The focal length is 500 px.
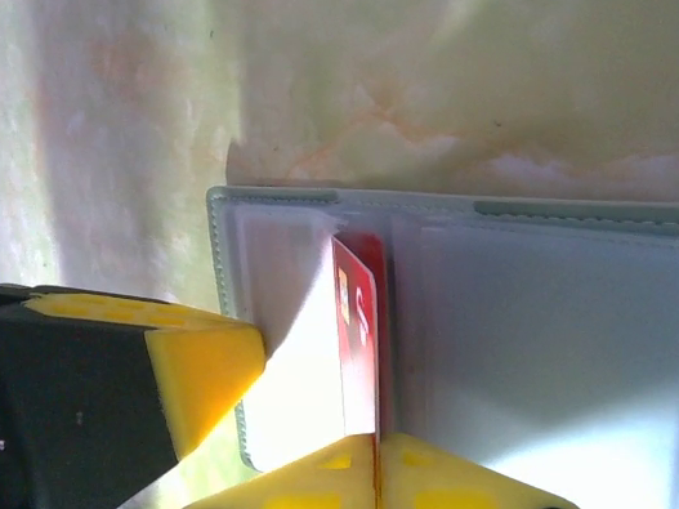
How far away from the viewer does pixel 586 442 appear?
0.306ft

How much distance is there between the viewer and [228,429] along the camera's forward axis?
21.3cm

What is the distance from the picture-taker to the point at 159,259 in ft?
0.73

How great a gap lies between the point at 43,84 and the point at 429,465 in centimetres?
29.0

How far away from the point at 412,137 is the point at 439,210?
18mm

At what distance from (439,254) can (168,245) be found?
5.39 inches

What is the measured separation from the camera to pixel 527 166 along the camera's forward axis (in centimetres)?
9.4

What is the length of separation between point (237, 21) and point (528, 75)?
92 mm

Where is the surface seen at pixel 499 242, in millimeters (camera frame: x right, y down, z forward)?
(32, -2, 99)

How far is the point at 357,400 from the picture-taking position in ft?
0.41

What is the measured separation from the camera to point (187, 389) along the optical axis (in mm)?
132

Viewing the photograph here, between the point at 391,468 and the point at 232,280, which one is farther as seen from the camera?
the point at 232,280

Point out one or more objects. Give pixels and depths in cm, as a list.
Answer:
- grey-blue card holder [571,340]: 9.3 cm
- credit card [361,320]: 11.6 cm

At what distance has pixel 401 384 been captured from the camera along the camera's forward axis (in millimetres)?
129

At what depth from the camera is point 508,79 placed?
0.305 ft

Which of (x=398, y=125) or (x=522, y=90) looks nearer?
(x=522, y=90)

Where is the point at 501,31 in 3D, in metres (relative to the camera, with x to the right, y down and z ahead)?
(0.030, -0.042, 0.092)

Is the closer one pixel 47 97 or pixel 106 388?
pixel 106 388
